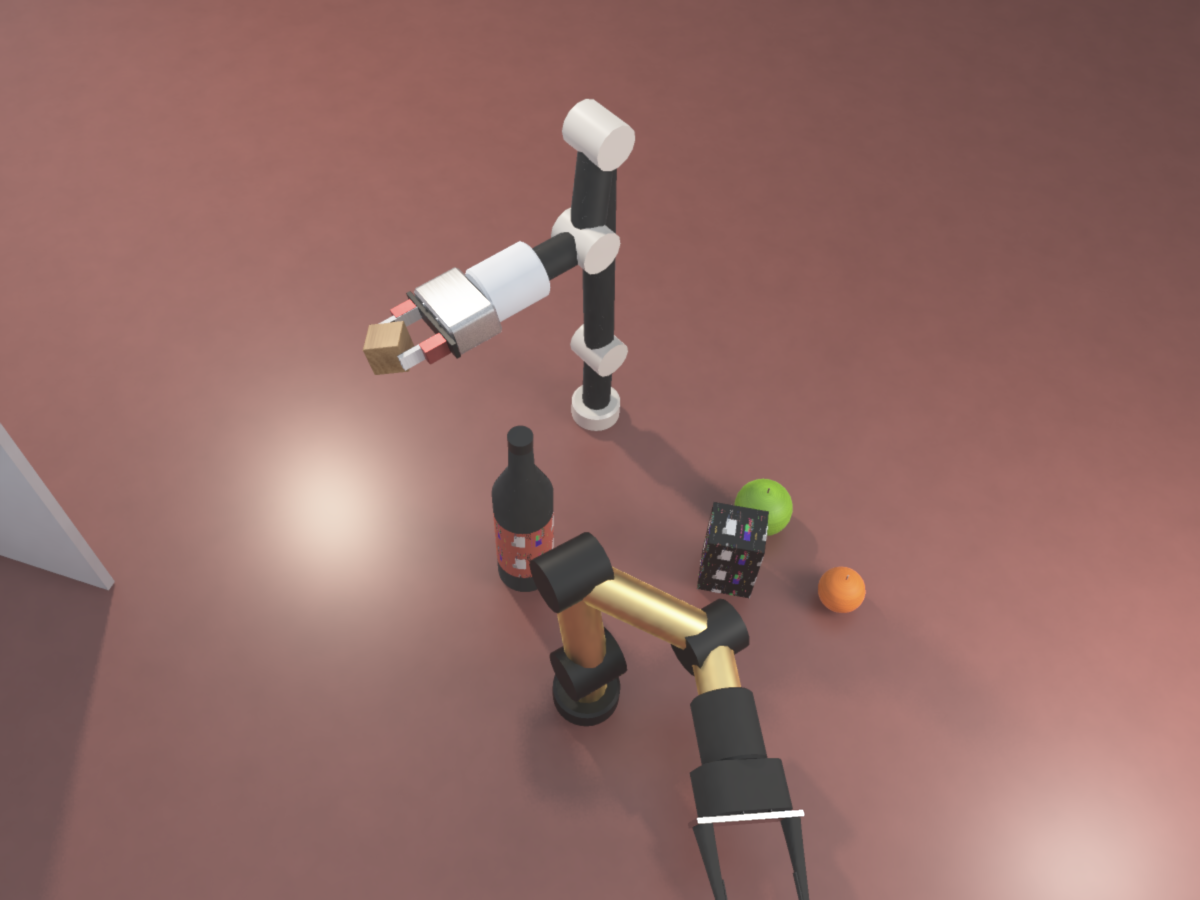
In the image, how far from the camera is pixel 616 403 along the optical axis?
1.519 m

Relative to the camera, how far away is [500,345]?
1625mm

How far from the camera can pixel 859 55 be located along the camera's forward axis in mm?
2149

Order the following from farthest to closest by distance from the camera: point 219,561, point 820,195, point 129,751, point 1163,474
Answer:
1. point 820,195
2. point 1163,474
3. point 219,561
4. point 129,751

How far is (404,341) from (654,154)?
98.1cm

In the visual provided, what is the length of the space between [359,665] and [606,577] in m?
0.404

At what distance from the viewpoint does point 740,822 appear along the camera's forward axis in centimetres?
105.3

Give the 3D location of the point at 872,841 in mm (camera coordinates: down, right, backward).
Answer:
(461, 321, -1190)

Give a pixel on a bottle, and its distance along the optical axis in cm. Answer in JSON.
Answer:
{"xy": [521, 512], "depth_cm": 121.1}

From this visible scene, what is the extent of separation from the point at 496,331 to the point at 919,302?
894 mm

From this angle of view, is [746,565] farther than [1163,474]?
No

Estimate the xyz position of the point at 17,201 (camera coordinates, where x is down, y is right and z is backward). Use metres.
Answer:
(-0.438, -1.027, -1.781)

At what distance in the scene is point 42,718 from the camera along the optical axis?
1.238m

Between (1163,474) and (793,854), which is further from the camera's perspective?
(1163,474)

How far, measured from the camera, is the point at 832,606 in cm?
133.6

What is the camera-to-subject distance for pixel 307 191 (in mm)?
1826

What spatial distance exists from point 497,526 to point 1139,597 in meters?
0.891

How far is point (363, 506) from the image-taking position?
1.436m
